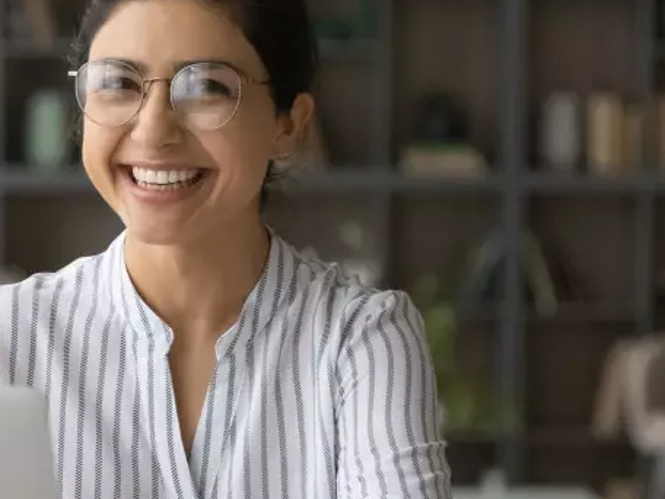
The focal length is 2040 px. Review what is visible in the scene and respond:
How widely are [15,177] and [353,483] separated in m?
4.75

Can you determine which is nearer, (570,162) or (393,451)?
(393,451)

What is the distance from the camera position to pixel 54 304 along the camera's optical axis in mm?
1887

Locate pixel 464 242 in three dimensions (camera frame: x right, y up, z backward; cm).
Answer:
(44, 2, -682)

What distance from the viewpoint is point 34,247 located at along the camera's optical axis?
6.75 meters

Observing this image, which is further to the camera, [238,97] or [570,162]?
[570,162]

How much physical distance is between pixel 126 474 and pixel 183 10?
42 cm

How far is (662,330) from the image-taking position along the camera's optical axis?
6925mm

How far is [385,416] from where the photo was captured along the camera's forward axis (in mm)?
1792

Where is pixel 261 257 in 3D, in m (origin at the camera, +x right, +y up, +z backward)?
(-0.07, -0.01, -1.94)

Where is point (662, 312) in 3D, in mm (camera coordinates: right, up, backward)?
(1100, -213, -6905)

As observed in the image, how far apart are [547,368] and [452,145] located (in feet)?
2.82

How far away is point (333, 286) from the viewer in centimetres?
194

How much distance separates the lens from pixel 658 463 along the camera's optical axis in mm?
6698

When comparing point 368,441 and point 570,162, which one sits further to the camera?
point 570,162

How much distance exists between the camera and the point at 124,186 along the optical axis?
179cm

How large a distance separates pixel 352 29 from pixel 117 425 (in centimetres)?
485

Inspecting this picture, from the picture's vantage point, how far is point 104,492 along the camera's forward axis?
1.83 m

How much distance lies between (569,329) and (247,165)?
5.15 meters

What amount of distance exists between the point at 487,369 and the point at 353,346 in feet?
16.3

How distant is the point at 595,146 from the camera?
6.58 m
